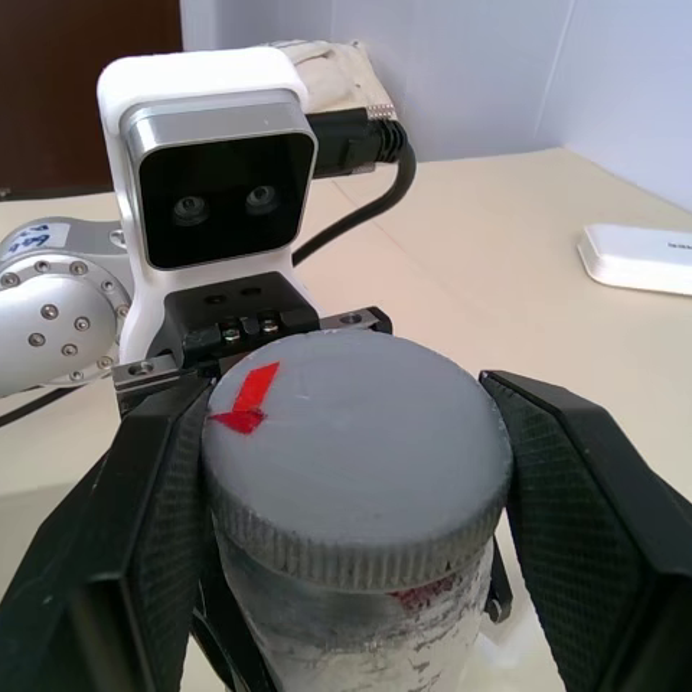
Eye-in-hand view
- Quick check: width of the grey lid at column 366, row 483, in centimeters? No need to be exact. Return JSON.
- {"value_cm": 4}
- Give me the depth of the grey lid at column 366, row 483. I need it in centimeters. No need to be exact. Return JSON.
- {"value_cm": 8}
